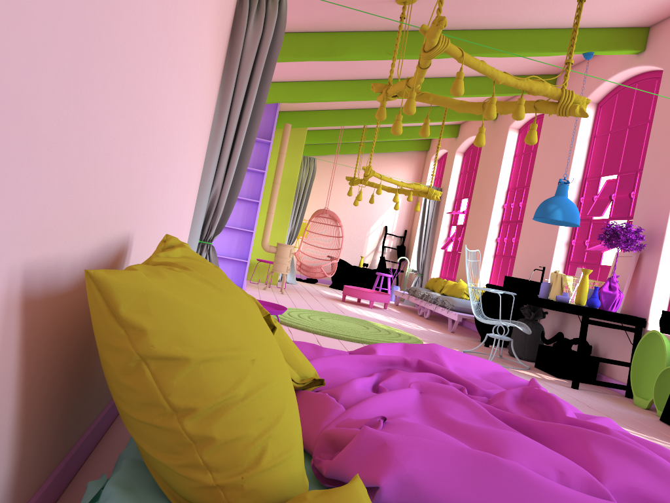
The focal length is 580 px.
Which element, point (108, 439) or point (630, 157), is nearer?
point (108, 439)

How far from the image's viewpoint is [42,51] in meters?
1.02

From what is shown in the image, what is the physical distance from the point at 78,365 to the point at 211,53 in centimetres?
230

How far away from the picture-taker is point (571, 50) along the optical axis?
181 inches

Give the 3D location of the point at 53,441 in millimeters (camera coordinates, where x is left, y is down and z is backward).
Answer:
(777, 507, -1605)

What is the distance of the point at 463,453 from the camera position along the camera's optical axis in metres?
1.60

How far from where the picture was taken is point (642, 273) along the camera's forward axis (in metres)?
6.05

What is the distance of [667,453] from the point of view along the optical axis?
208 cm

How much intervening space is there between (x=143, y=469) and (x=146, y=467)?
0.02m

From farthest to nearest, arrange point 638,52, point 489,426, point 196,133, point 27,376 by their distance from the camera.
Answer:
point 638,52 > point 196,133 > point 489,426 > point 27,376

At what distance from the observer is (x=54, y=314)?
1.39 m

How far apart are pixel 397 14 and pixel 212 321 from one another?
5.23m

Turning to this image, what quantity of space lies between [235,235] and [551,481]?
7.87 meters

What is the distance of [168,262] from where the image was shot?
1533mm

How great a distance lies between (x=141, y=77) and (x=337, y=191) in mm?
12875

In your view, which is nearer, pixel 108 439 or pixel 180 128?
pixel 108 439

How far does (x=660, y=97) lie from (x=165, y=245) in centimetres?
624

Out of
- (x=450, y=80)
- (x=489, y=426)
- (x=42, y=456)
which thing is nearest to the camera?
(x=42, y=456)

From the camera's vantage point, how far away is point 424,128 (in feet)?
17.6

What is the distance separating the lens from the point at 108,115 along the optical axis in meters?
1.52

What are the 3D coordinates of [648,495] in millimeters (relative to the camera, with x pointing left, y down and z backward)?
(-967, 730, -1788)

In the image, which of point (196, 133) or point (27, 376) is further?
point (196, 133)

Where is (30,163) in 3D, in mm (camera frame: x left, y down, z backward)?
(560, -174, -1066)
